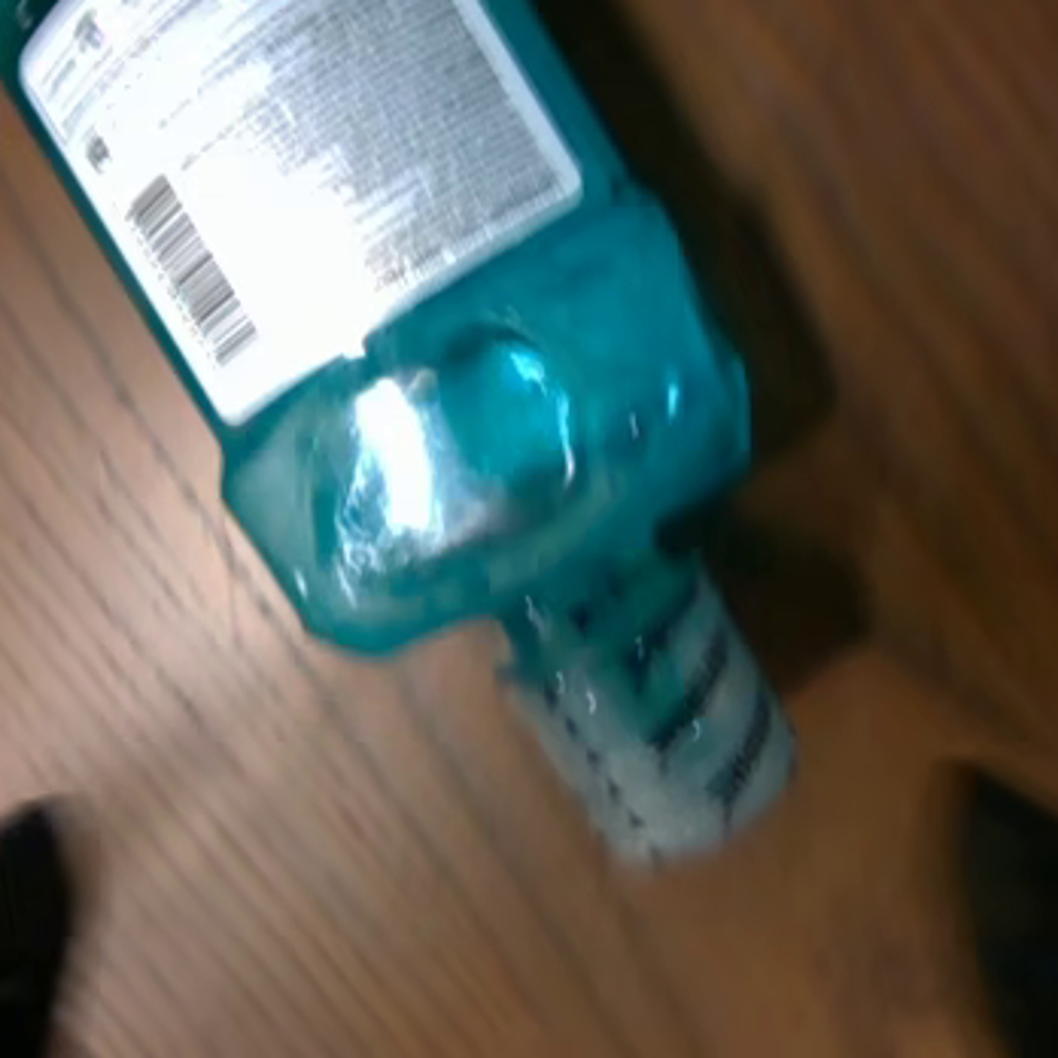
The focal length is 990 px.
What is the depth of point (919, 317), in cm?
14.2
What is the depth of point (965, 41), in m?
0.134
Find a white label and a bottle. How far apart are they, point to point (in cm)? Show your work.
White label: pixel (302, 132), depth ≈ 11.6 cm
Bottle: pixel (390, 247), depth ≈ 11.5 cm
Gap across the image ≈ 1.7 cm
Depth gap = 11.6 - 11.5 = 0.1 cm
Distance = √(gap across the image² + depth gap²) = √(1.7² + 0.1²) = 1.7 cm
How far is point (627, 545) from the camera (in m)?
0.119
